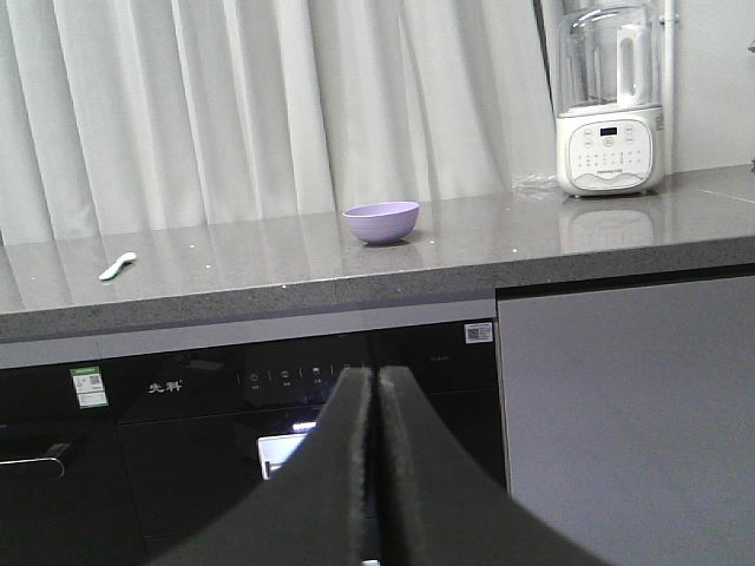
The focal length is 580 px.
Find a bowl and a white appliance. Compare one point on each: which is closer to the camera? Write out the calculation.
Bowl: pixel (381, 223), depth ~ 98.7 cm
White appliance: pixel (609, 111), depth ~ 116.5 cm
Depths: 98.7 < 116.5
Closer to the camera: bowl
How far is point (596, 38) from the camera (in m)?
1.229
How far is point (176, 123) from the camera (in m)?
1.428
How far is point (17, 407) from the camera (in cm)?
91.0
